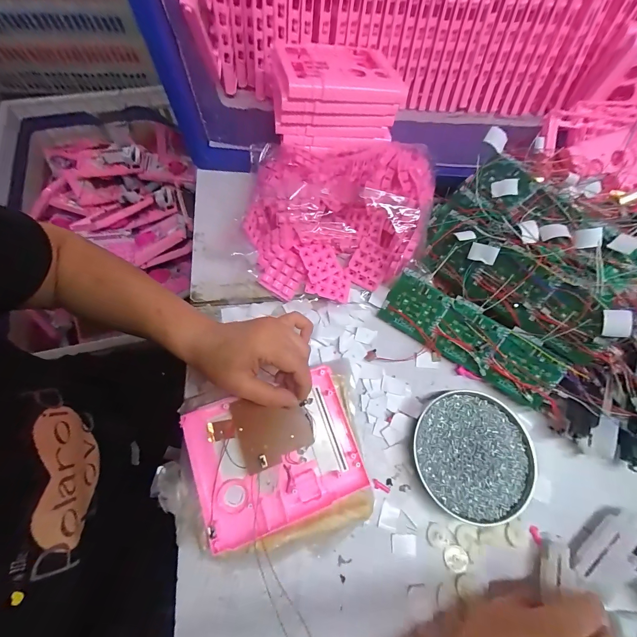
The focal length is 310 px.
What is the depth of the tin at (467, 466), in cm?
35.3
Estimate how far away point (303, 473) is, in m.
0.31
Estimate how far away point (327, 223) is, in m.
0.36
